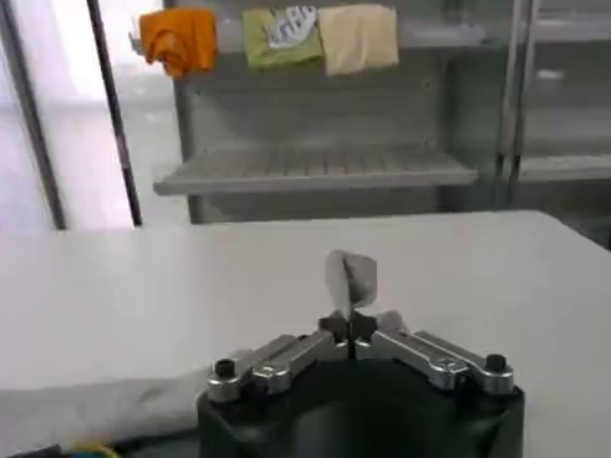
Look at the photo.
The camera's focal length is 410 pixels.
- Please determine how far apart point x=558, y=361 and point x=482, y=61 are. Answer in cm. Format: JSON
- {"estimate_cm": 105.0}
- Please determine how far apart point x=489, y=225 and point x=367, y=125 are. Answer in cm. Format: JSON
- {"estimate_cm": 96.4}
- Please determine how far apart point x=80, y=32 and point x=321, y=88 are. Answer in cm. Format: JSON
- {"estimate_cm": 97.1}
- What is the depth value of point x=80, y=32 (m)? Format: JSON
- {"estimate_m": 1.635}
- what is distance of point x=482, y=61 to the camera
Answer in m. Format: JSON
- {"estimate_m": 1.121}
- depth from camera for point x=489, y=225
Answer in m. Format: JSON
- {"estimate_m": 0.561}
